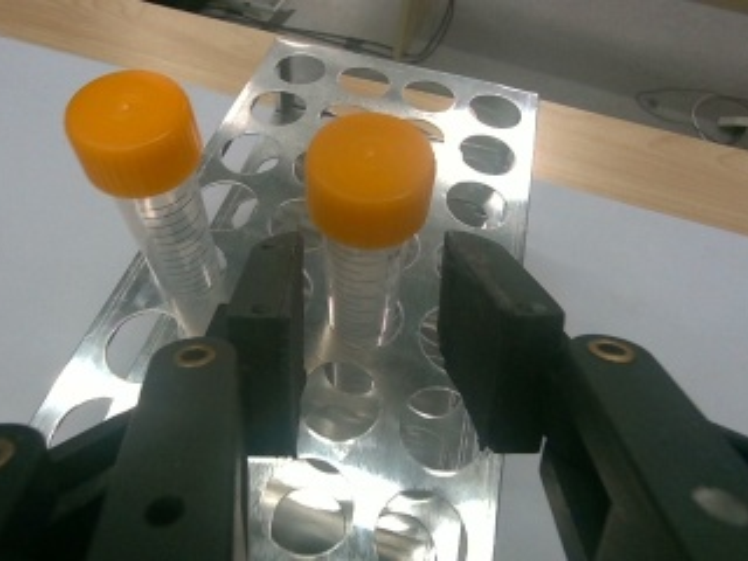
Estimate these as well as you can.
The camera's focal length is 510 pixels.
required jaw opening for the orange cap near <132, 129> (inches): 0.8
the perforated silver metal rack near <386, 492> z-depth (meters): 0.104
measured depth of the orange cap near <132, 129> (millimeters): 83
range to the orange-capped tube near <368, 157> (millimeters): 80
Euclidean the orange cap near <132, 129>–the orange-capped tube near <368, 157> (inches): 1.5
